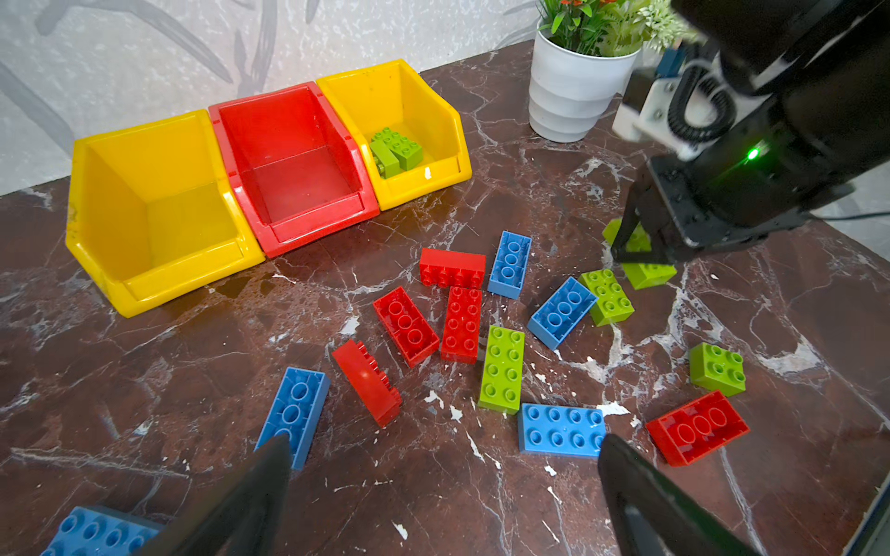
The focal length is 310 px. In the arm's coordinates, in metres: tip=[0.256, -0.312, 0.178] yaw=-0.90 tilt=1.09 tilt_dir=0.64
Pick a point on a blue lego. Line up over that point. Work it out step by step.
Blue lego: at (295, 412)
Going straight down, the gripper lands at: (431, 489)
Error right in the picture: about -0.107 m
Error up in the picture: about 0.048 m
Picture right, in the arm's axes = (cos(yaw), sin(yaw)) = (cos(-0.90), sin(-0.90)) = (0.622, -0.783)
Picture up, in the arm's axes = (-sin(yaw), cos(yaw)) = (0.783, 0.622)
Move = error right * picture right + error up * picture up = -0.107 * (0.622, -0.783) + 0.048 * (0.783, 0.622) = (-0.029, 0.114) m
New position = tip + move = (0.256, -0.312) + (-0.029, 0.114) = (0.227, -0.198) m
Length of the move = sqrt((-0.029)^2 + 0.114^2) = 0.118 m
Lined up before the move (within 0.02 m)? 0.118 >= 0.02, so no
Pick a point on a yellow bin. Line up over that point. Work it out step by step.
Yellow bin: at (159, 236)
Going straight down, the gripper lands at: (431, 489)
Error right in the picture: about -0.304 m
Error up in the picture: about 0.222 m
Picture right, in the arm's axes = (cos(yaw), sin(yaw)) = (cos(-0.90), sin(-0.90)) = (0.622, -0.783)
Picture up, in the arm's axes = (-sin(yaw), cos(yaw)) = (0.783, 0.622)
Move = error right * picture right + error up * picture up = -0.304 * (0.622, -0.783) + 0.222 * (0.783, 0.622) = (-0.015, 0.376) m
New position = tip + move = (0.256, -0.312) + (-0.015, 0.376) = (0.241, 0.064) m
Length of the move = sqrt((-0.015)^2 + 0.376^2) = 0.376 m
Lined up before the move (within 0.02 m)? 0.376 >= 0.02, so no
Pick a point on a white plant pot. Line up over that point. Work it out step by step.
White plant pot: at (576, 82)
Going straight down, the gripper lands at: (431, 489)
Error right in the picture: about 0.170 m
Error up in the picture: about 0.388 m
Picture right, in the arm's axes = (cos(yaw), sin(yaw)) = (cos(-0.90), sin(-0.90)) = (0.622, -0.783)
Picture up, in the arm's axes = (-sin(yaw), cos(yaw)) = (0.783, 0.622)
Move = error right * picture right + error up * picture up = 0.170 * (0.622, -0.783) + 0.388 * (0.783, 0.622) = (0.410, 0.108) m
New position = tip + move = (0.256, -0.312) + (0.410, 0.108) = (0.666, -0.204) m
Length of the move = sqrt(0.410^2 + 0.108^2) = 0.424 m
Lined up before the move (within 0.02 m)? 0.424 >= 0.02, so no
